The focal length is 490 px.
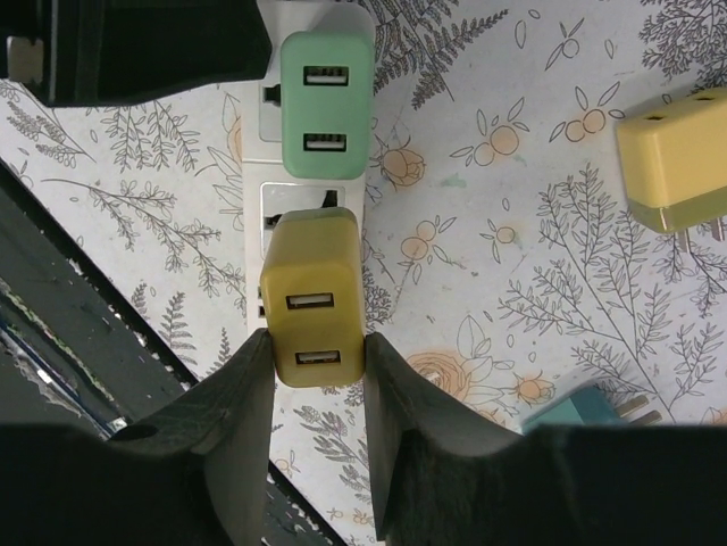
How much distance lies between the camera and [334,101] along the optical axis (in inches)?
5.39

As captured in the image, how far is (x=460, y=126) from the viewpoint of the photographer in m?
0.214

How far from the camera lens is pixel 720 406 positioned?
272mm

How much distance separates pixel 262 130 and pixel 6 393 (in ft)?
0.736

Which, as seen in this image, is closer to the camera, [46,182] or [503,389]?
[46,182]

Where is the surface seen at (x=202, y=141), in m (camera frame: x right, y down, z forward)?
(-0.072, -0.059, 0.215)

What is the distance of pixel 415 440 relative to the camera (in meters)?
0.067

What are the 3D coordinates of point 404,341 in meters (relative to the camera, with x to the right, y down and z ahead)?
(0.021, 0.036, 0.256)

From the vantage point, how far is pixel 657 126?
0.628 ft

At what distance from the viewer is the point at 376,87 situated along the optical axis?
0.207 meters

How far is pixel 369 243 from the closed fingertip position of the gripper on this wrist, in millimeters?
94

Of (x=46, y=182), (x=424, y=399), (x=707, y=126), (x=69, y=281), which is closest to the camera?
(x=424, y=399)

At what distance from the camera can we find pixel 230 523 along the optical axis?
0.226 feet

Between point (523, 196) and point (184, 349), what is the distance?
187 millimetres

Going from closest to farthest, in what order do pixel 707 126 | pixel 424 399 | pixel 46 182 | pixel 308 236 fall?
pixel 424 399
pixel 308 236
pixel 707 126
pixel 46 182

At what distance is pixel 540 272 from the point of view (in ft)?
0.790

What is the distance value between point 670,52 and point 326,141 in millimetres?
152

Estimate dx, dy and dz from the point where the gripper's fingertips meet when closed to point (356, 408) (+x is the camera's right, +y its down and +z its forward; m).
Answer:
(0.009, 0.056, 0.126)

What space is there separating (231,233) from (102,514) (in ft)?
0.669

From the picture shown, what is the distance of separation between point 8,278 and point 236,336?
123mm

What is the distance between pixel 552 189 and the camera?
0.737ft

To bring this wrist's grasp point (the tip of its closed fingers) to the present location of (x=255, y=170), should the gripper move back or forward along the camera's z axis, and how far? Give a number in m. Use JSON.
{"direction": "forward", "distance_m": 0.041}

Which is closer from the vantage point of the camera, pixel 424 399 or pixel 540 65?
pixel 424 399

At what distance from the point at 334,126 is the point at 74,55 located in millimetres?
67

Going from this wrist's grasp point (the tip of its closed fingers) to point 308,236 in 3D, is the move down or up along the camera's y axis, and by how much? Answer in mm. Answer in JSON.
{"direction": "up", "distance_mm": 31}

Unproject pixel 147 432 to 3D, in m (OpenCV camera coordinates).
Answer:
(-0.032, 0.023, 0.069)

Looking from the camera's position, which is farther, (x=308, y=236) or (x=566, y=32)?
(x=566, y=32)
